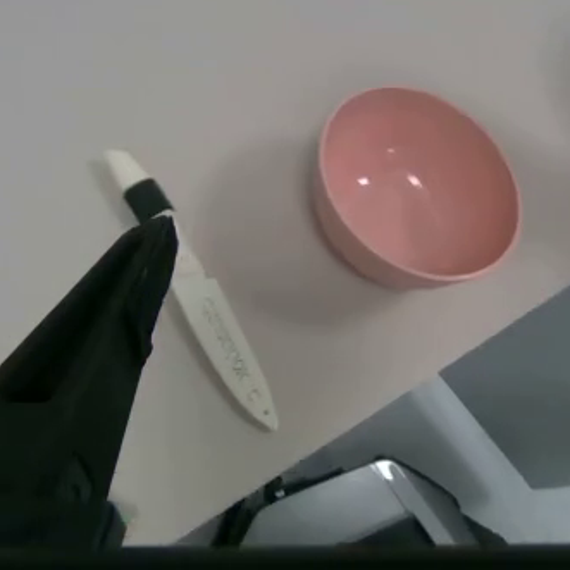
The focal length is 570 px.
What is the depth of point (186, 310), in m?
0.390
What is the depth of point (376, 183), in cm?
48.1
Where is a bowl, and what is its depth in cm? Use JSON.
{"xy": [414, 183], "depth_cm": 48.7}
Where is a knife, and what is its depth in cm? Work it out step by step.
Pixel: (195, 288)
Edges: (175, 298), (214, 279)
Size in pixels = √((214 − 175)² + (298 − 279)²) = 43 px
Physical size ≈ 3.0 cm
Distance = focal length × physical size ÷ size in pixels = 570 × 3.0 ÷ 43 = 39.8 cm
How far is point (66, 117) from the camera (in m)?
0.450
